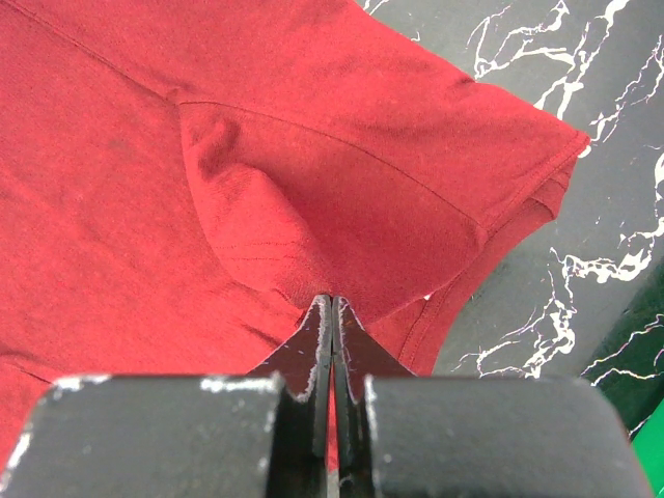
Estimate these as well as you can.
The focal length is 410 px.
**Question:** Find the depth of the spot at (129, 181). [centimeters]
**Answer:** 26.3

**Question:** Estimate the camera's range to the spot at (441, 130). [centimeters]
**Answer:** 24.6

**Question:** I want to know how far the spot at (28, 116) is from the spot at (129, 181). [centimeters]
**Answer:** 7.8

**Question:** distance from camera to the spot at (28, 116)? [centimeters]
**Answer:** 26.2

